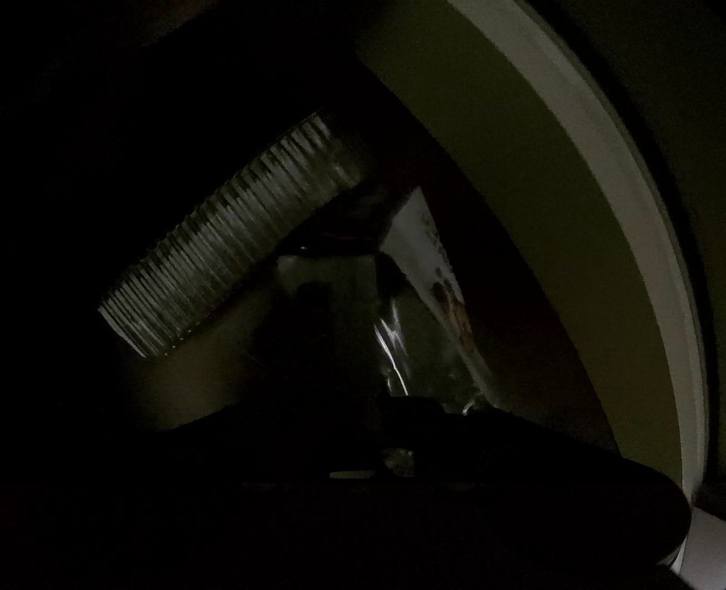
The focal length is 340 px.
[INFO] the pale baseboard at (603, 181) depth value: 118 mm
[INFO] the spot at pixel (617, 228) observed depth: 126 mm
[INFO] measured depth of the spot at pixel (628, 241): 126 mm
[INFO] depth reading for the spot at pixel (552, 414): 243 mm
